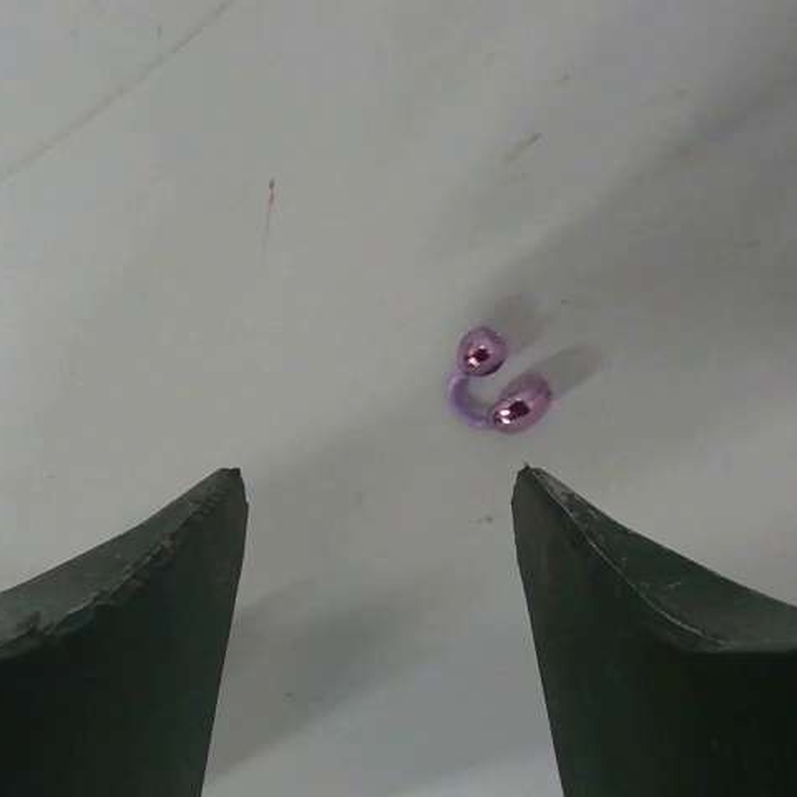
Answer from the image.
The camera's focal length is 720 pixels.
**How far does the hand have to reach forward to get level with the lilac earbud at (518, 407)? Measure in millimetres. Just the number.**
37

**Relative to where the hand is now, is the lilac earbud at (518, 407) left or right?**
right

